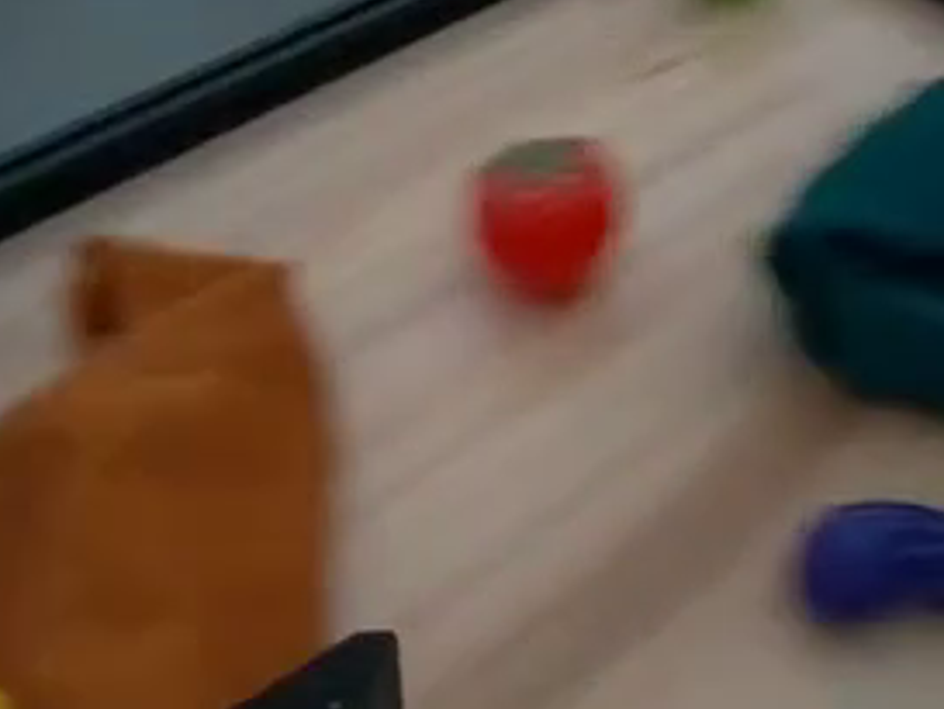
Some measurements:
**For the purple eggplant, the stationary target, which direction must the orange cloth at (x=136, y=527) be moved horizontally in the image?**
right

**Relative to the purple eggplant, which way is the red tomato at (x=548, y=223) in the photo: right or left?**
left

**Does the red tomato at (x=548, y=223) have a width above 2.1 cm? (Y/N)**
Y

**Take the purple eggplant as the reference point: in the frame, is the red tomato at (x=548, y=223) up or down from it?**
up

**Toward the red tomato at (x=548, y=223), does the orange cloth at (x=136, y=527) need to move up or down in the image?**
up

